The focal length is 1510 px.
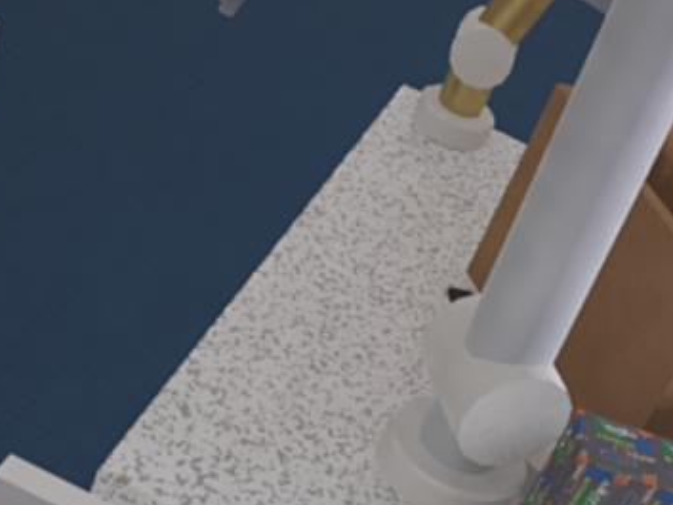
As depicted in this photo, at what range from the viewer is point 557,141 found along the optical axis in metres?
1.04

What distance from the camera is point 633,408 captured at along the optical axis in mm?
1242

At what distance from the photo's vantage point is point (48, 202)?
9.503ft

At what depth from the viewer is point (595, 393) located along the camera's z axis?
50.74 inches

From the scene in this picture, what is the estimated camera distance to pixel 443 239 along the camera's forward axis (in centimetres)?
151.9

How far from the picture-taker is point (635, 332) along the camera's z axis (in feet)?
4.09

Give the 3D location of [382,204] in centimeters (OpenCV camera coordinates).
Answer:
(4.6, -4.8, 153.1)

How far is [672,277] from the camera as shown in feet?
3.97

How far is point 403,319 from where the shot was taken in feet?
4.53

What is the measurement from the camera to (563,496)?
1.04 m
